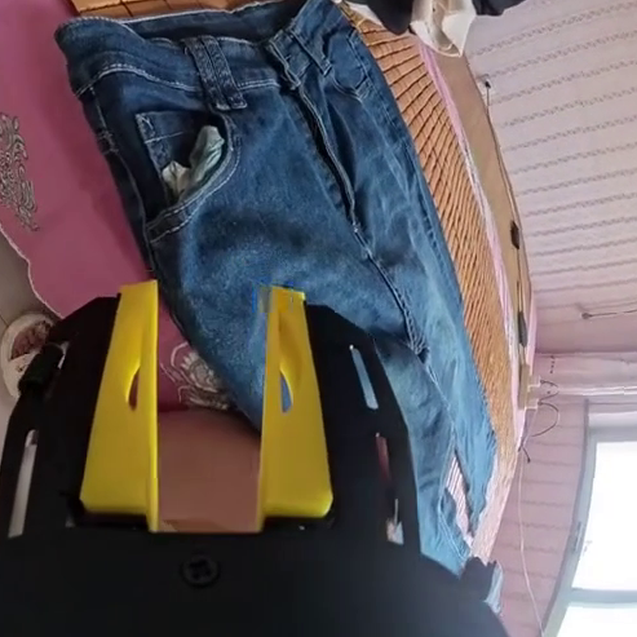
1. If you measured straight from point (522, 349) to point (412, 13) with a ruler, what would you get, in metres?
~1.592 metres
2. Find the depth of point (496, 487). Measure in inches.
~48.4 inches
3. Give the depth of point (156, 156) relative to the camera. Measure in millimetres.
~188 millimetres
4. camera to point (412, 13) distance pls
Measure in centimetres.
~35.2 centimetres
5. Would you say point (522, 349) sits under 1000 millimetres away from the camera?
No
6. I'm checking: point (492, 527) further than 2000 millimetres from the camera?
No
